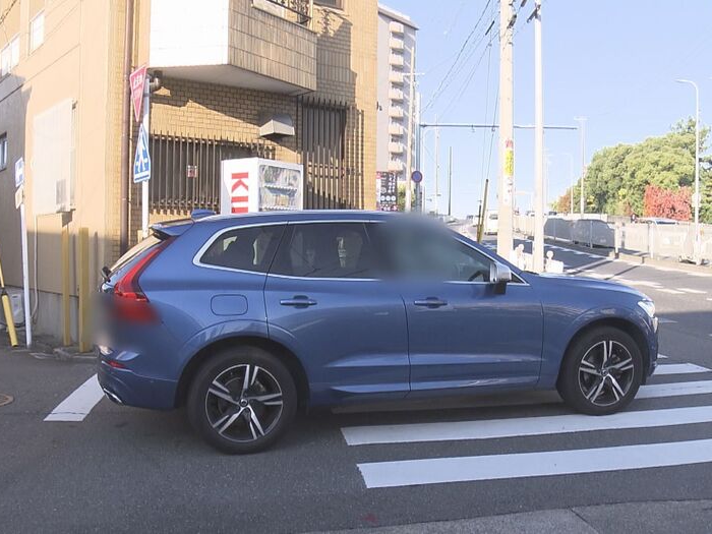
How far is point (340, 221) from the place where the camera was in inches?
219

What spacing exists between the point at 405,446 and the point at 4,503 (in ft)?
8.73

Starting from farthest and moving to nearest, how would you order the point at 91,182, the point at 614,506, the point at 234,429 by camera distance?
1. the point at 91,182
2. the point at 234,429
3. the point at 614,506

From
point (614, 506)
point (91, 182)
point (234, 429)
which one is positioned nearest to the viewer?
point (614, 506)

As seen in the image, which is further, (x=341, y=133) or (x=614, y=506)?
(x=341, y=133)

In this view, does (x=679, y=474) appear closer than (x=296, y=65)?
Yes

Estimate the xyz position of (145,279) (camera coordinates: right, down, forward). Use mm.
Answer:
(-1486, 86, 5027)

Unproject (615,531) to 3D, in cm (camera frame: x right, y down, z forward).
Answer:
(142, 144, 384)

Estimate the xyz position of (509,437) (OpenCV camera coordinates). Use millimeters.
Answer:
(1181, 1318, 5446)

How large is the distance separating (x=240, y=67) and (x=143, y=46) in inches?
65.9

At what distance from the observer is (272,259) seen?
5282 millimetres

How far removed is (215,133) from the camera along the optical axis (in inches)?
477

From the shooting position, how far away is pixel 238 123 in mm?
12403

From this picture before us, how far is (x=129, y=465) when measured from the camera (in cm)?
495

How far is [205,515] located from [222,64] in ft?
27.2

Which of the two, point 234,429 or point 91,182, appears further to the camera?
point 91,182

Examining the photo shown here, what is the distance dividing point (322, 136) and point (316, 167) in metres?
0.65

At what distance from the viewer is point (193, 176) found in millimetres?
11849

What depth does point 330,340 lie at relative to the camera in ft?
16.9

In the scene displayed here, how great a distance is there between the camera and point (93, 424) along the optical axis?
19.7ft

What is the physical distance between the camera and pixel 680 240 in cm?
2899

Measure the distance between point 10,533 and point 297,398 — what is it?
2.06 m

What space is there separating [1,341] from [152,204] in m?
4.65
